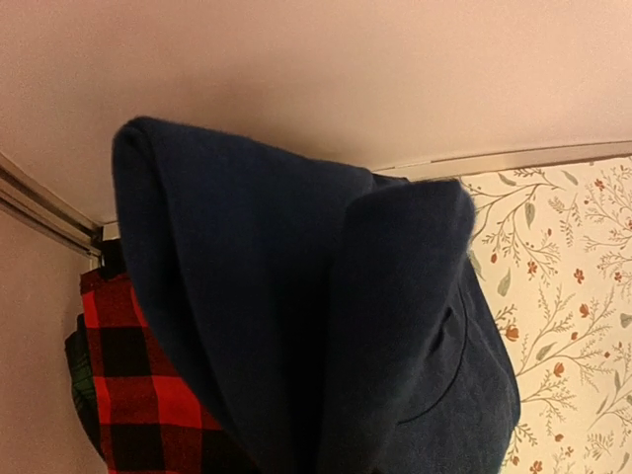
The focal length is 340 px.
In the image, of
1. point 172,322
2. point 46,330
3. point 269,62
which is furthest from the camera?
point 46,330

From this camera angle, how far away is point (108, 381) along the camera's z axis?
199 mm

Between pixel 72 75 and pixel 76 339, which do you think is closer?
pixel 72 75

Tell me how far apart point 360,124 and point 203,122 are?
4.94 inches

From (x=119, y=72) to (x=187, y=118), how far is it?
0.205ft

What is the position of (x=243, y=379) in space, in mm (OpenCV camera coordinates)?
(-15, 31, 65)

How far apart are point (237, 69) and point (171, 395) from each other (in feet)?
0.736

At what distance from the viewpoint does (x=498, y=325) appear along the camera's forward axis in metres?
0.284

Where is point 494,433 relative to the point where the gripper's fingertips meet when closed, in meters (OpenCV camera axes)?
(0.128, 0.090, 0.092)

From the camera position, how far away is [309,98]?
0.753 ft

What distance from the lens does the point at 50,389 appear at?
0.230m

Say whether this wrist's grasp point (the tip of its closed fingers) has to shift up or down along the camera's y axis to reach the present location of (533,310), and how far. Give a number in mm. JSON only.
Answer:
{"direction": "down", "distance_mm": 28}

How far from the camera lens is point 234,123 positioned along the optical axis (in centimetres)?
24.0

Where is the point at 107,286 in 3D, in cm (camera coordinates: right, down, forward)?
(-15.0, 4.0, 21.3)

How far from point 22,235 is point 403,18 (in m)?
0.371

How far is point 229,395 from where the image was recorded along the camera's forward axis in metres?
0.064

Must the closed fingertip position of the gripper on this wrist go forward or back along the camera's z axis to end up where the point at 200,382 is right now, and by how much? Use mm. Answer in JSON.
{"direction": "back", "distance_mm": 22}

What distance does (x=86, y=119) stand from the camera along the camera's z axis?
194 mm

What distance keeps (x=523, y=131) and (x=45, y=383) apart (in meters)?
0.551

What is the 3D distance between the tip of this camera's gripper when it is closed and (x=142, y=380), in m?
0.176

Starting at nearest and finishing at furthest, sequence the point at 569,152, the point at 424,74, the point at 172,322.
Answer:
1. the point at 172,322
2. the point at 424,74
3. the point at 569,152

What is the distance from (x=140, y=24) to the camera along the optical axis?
14.3 centimetres

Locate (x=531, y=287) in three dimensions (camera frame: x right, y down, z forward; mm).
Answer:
(226, 57, 295)

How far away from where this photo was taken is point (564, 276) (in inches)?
11.67

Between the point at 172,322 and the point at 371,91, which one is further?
the point at 371,91

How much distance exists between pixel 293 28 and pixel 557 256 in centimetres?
34.3
